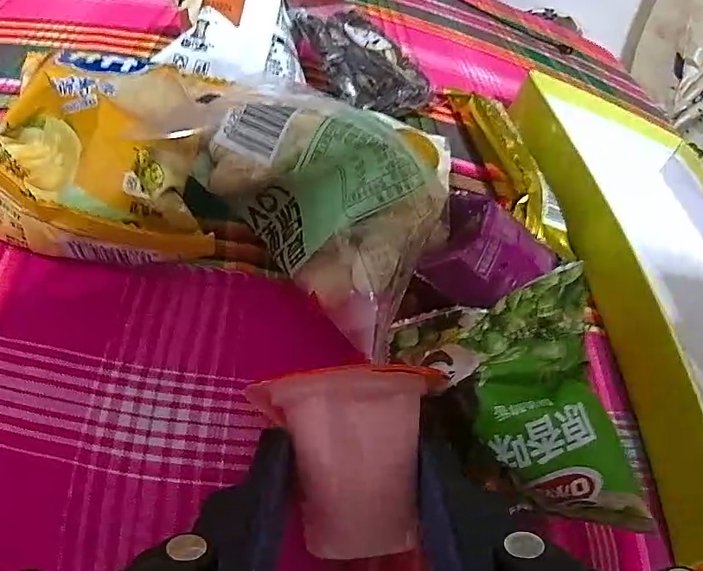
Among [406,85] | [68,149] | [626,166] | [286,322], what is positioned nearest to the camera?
[68,149]

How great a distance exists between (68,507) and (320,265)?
0.094 m

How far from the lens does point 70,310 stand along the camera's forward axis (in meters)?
0.144

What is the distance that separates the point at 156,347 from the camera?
0.147m

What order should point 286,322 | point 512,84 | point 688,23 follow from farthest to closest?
point 688,23, point 512,84, point 286,322

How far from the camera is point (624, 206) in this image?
0.949ft

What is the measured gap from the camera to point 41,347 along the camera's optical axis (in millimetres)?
134

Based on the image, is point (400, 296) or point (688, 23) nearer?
point (400, 296)

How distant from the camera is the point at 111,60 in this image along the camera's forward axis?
148mm

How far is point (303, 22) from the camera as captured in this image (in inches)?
9.42

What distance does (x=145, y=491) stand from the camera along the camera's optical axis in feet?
0.393

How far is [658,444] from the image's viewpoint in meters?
0.169

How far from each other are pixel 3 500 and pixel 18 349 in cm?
4.5

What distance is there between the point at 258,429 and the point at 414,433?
0.159 feet

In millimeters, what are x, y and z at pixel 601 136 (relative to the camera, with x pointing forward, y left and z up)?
(324, -170, 103)

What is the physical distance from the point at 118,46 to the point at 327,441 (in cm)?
24.4

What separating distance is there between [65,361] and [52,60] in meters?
0.096

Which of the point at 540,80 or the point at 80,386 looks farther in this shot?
the point at 540,80

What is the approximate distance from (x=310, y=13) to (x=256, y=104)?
144 millimetres

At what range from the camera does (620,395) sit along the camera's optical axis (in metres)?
0.192

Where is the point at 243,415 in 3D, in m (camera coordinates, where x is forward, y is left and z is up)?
(0.141, 0.030, -0.036)

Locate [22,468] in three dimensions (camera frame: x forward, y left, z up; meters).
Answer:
(0.111, 0.084, -0.046)
